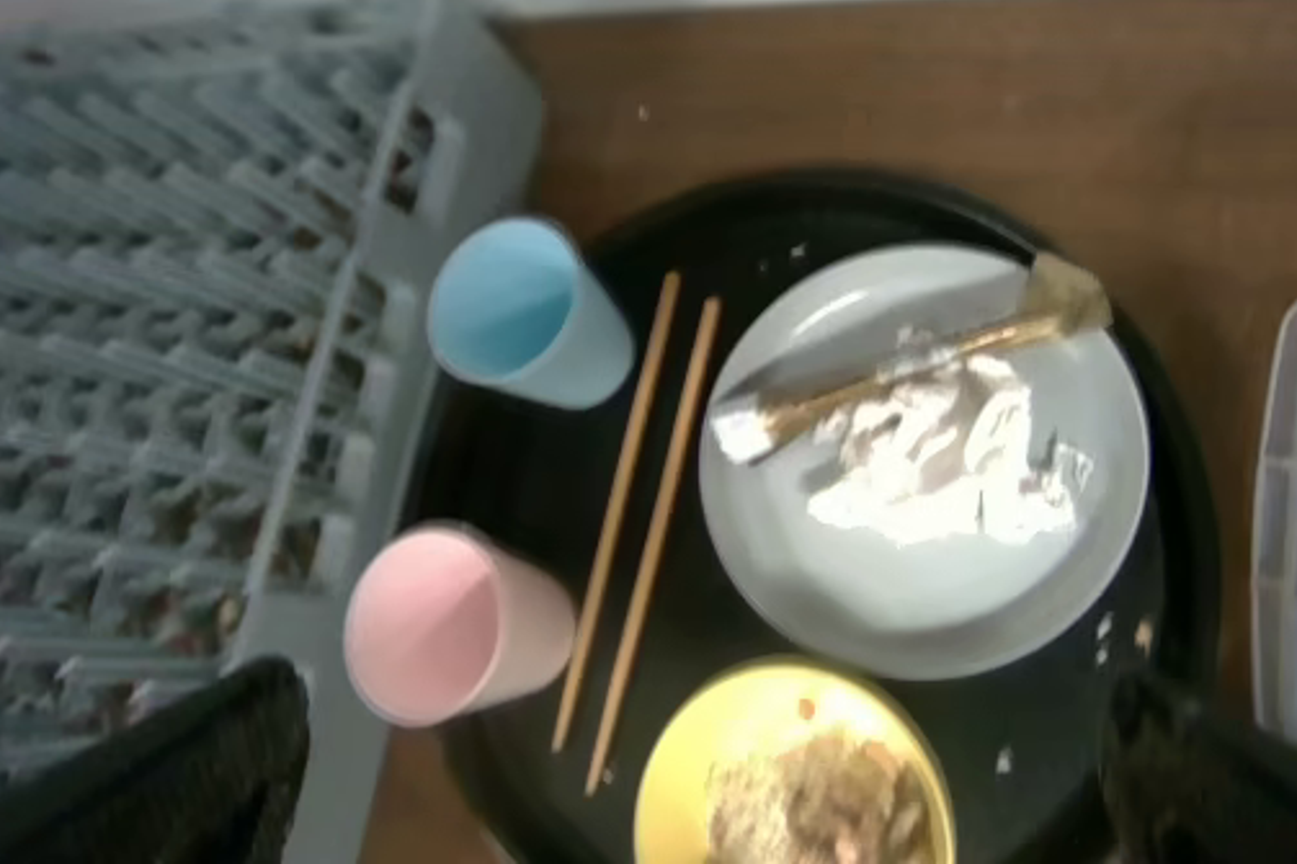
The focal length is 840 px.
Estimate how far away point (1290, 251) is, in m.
0.353
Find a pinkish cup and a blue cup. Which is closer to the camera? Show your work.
Pinkish cup: at (457, 615), depth ~ 37.3 cm
Blue cup: at (527, 323), depth ~ 41.2 cm
Depths: 37.3 < 41.2
Closer to the camera: pinkish cup
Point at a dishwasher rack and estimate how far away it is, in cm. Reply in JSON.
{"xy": [143, 542], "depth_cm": 50.8}
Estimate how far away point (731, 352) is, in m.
0.427
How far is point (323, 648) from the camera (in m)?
0.390
